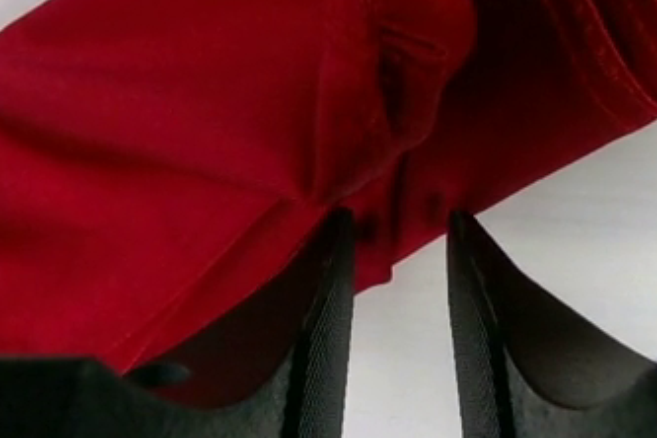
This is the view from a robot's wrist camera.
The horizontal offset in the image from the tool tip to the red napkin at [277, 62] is 0.023 m to the left.
